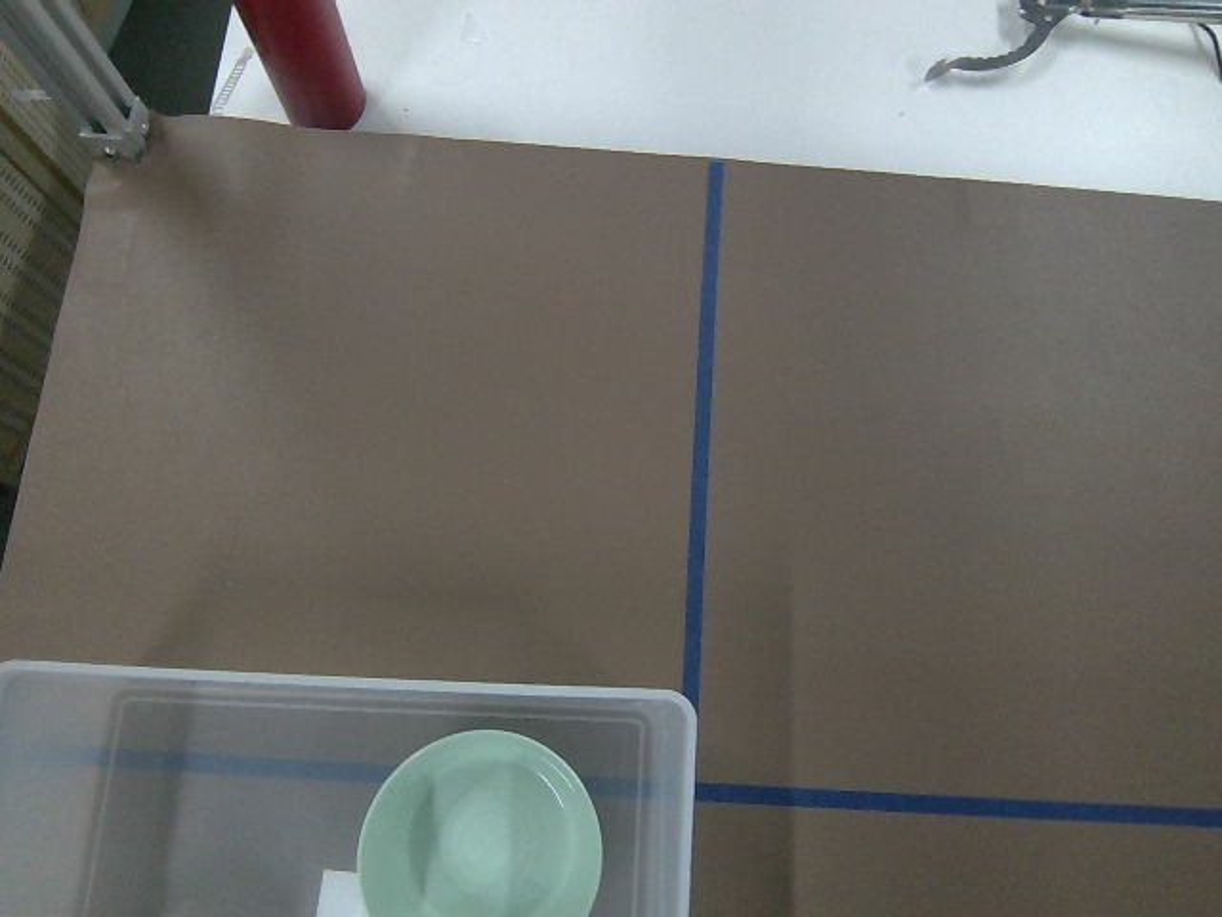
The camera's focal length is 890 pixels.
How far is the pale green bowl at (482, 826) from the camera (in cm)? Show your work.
Physical span: about 12.1 cm
Opposite edges: (365, 823), (596, 823)
Span in pixels = 596 - 365 = 231 px
Depth = focal length * physical span / span in pixels = 890 * 12.1 / 231 = 46.6 cm
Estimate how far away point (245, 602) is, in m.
0.50
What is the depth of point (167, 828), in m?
0.47
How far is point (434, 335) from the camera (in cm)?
54.4
